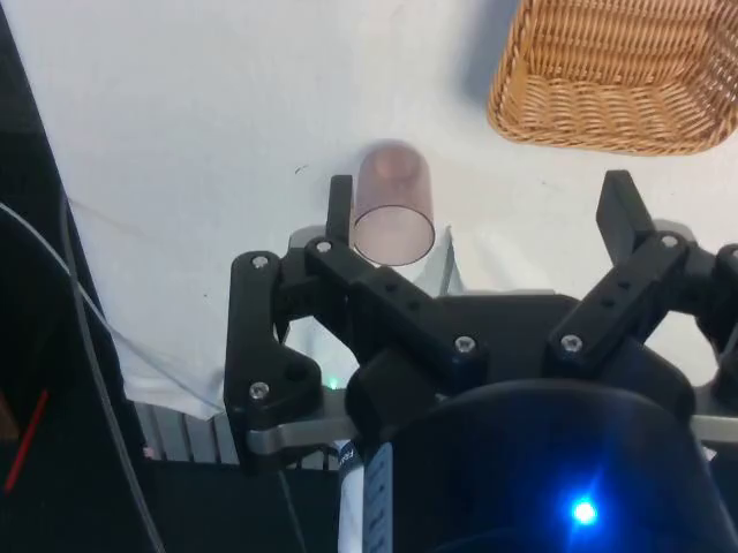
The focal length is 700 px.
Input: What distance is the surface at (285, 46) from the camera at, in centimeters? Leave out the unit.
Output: 55.3
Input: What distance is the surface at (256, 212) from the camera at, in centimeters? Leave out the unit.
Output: 68.1
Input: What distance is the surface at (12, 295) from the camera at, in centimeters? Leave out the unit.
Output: 152.6
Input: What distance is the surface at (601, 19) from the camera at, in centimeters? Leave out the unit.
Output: 52.6
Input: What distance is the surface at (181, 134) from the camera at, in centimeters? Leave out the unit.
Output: 61.7
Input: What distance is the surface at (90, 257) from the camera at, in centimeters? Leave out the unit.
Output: 73.5
